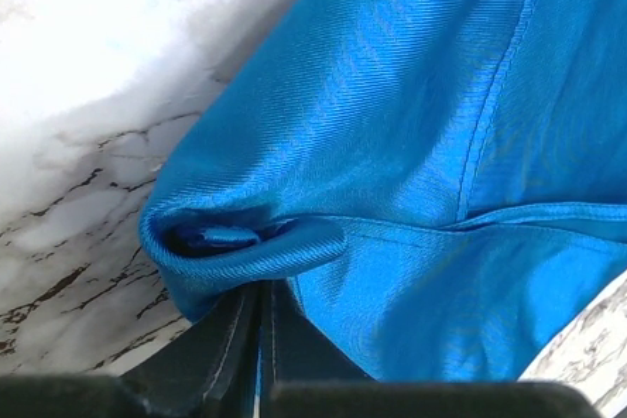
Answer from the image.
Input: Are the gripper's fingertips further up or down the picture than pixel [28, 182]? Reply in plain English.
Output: The gripper's fingertips are further down in the picture.
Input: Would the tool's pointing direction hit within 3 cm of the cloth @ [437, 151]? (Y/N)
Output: N
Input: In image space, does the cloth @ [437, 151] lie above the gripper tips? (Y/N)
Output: Y.
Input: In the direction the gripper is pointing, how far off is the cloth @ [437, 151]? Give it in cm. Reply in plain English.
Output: The remaining forward travel before the fingers are even with the cloth @ [437, 151] is 5.1 cm.
